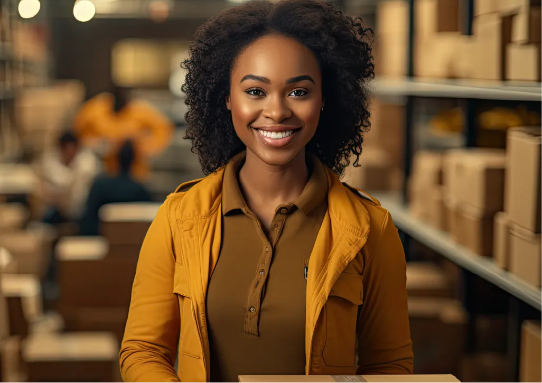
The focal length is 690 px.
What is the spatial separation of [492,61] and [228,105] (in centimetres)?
158

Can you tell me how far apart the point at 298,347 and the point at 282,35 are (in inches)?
25.2

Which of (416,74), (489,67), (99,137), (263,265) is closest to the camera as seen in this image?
(263,265)

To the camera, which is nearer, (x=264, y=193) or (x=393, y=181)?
(x=264, y=193)

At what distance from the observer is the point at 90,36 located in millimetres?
10734

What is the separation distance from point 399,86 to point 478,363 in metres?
1.66

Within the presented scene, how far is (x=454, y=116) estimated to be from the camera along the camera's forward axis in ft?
14.2

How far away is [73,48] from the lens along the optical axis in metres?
10.7

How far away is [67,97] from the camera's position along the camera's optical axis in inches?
361

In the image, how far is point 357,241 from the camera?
4.66 ft

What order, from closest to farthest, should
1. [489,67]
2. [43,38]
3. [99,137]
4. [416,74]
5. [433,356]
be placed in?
[489,67] → [433,356] → [416,74] → [99,137] → [43,38]

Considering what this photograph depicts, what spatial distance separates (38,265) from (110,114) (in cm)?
248

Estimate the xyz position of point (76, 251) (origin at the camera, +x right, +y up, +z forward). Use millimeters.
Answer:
(-1063, -329, 3787)

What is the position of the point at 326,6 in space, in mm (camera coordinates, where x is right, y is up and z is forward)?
(122, 404, 1515)

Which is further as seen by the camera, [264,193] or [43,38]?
[43,38]

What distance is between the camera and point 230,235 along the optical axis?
4.79 feet

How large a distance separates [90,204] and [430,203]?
2.58 metres

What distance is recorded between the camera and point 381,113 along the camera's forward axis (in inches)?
184

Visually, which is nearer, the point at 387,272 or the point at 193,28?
the point at 387,272

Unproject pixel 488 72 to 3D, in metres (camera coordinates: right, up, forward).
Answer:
(0.88, 0.48, 2.80)

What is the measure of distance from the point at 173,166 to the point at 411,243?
17.8 ft

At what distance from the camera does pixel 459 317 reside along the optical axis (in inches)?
134

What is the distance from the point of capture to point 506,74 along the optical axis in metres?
2.68
